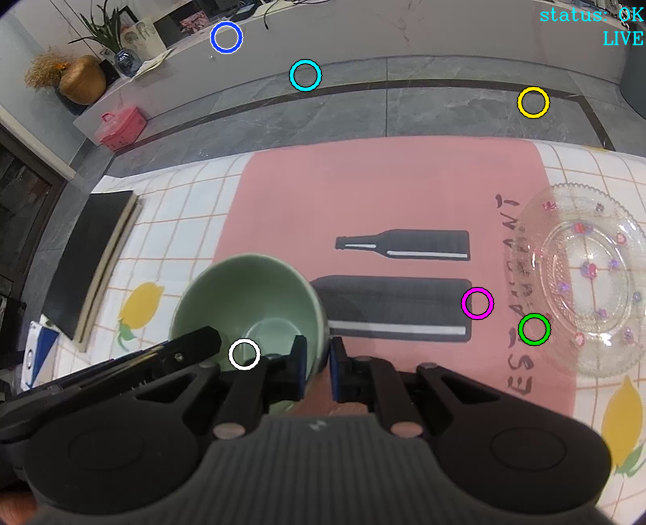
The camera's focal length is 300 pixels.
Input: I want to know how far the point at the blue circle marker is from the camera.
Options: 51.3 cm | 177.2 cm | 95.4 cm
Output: 95.4 cm
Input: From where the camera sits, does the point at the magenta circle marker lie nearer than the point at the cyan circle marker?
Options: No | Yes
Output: Yes
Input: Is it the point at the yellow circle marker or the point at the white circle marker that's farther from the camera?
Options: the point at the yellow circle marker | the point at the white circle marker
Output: the point at the yellow circle marker
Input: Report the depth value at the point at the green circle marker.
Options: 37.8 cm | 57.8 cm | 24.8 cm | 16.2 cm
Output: 16.2 cm
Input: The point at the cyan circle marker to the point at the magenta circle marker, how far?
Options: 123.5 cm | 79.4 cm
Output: 123.5 cm
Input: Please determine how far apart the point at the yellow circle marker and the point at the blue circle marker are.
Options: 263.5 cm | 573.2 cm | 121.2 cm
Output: 121.2 cm
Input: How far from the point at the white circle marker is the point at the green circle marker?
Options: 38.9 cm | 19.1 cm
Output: 19.1 cm
